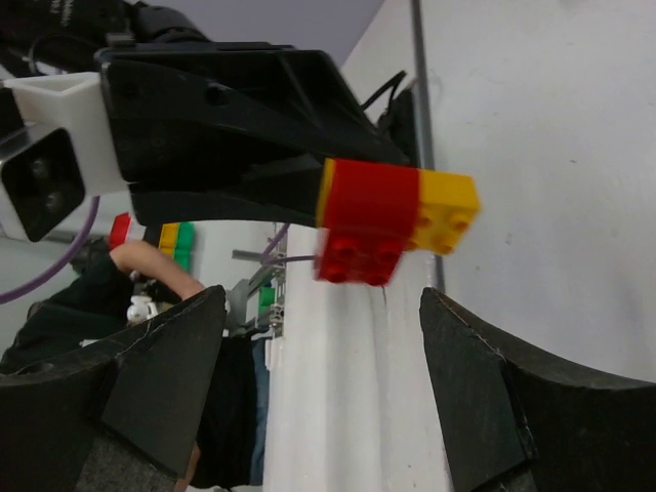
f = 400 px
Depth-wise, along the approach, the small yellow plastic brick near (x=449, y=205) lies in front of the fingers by 3.2 cm.
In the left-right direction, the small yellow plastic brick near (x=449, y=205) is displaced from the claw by 5.0 cm to the right.
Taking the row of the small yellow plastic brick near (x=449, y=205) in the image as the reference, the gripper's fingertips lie below it.
